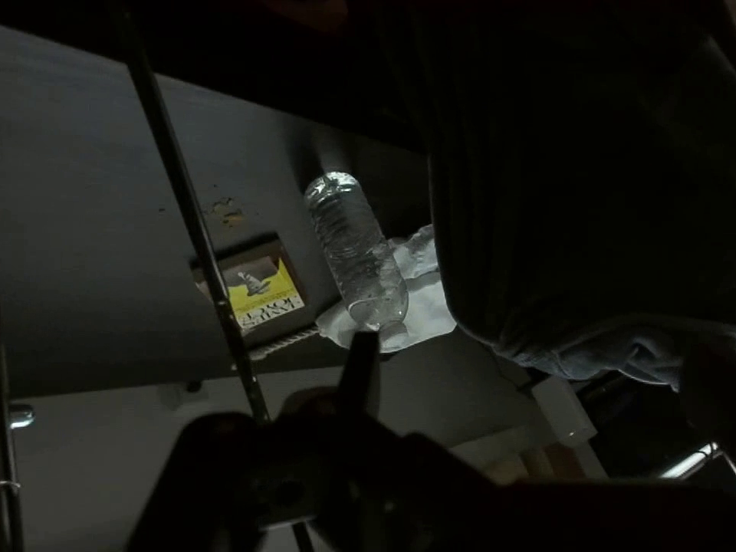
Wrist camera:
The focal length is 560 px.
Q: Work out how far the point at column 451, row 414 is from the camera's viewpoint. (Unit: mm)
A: 1605
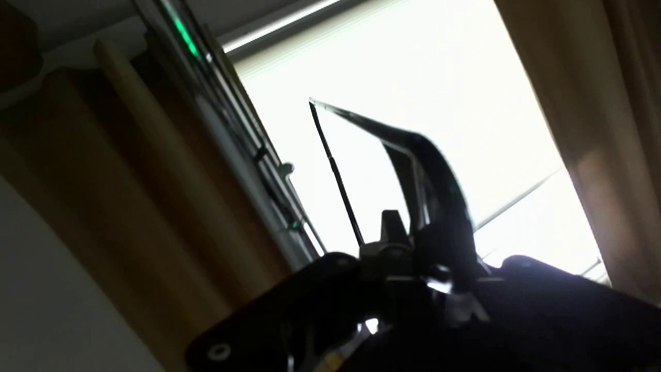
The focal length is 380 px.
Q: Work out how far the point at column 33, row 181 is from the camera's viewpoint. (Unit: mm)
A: 883
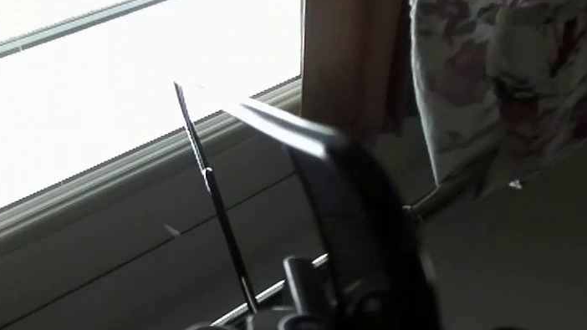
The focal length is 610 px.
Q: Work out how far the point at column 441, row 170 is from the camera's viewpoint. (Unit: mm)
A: 541
